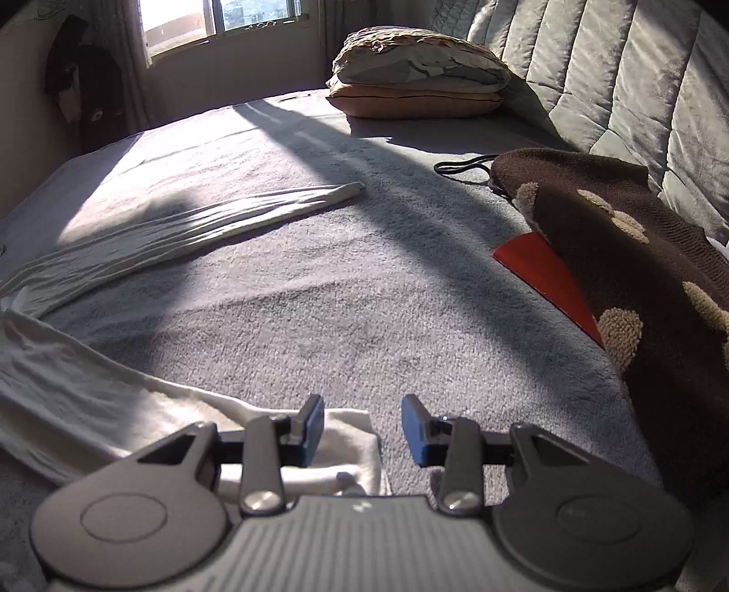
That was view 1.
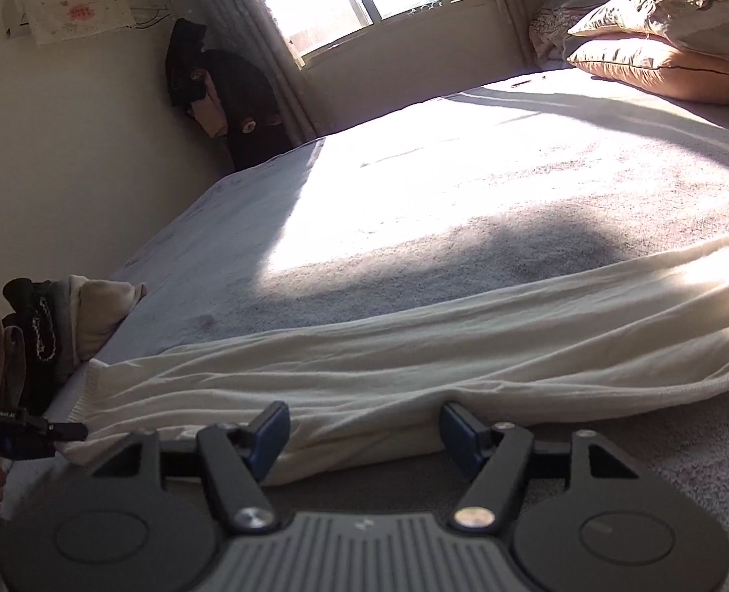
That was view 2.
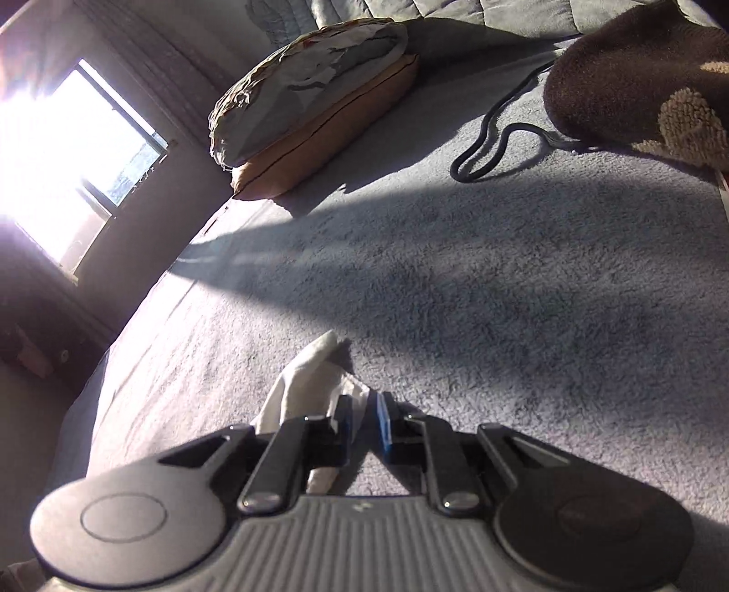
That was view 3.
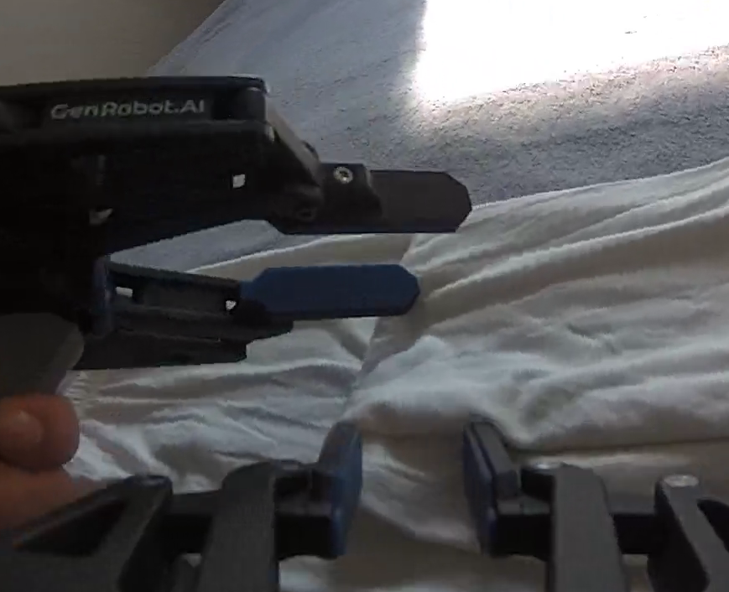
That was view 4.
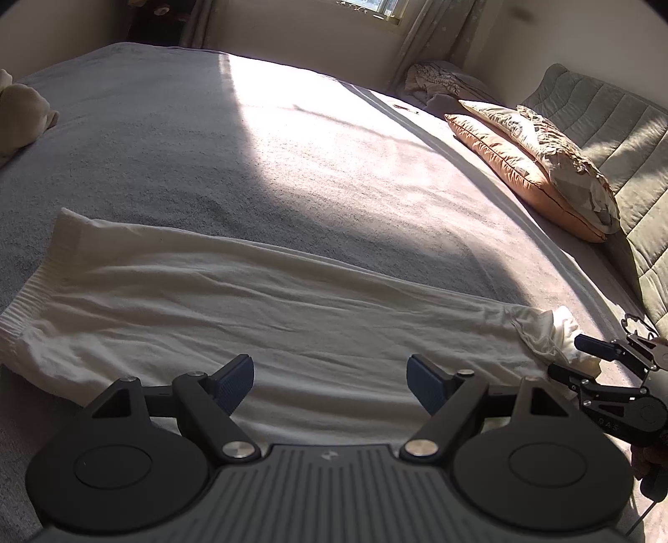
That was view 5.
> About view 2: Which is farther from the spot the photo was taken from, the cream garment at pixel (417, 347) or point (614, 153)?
Point (614, 153), it's more distant.
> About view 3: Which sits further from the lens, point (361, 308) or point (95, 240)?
My answer is point (95, 240).
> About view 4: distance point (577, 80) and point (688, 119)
About 0.092 metres, straight-line.
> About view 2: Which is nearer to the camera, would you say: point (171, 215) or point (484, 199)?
Point (484, 199) is nearer the lens.
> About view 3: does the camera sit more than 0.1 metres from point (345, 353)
Yes
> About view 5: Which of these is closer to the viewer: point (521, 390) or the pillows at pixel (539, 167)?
The closer one is point (521, 390).
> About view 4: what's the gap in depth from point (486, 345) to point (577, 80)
I'd say 0.154 metres.
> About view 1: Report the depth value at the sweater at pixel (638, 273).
That's 0.183 metres.
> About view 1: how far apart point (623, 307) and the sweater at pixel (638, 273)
I'd say 0.039 metres.
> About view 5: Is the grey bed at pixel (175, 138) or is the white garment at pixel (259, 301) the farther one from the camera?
My answer is the grey bed.
